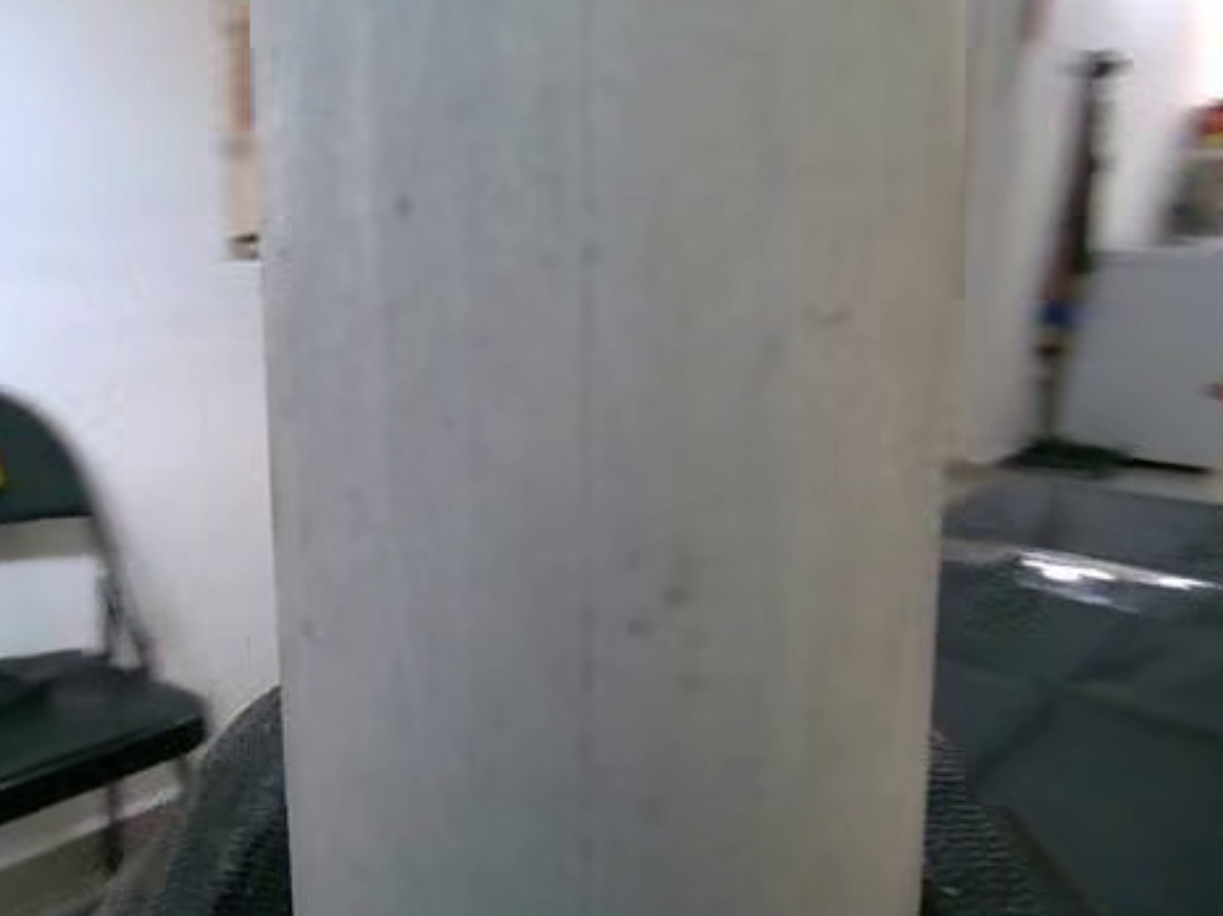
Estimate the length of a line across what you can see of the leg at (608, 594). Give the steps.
Actual size ≈ 3.8 cm
Edges: (277, 594), (935, 594)
Apparent size = 935 − 277 = 658 px
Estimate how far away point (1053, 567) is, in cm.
61.4
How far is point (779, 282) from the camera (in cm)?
5.7
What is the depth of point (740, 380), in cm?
5.6
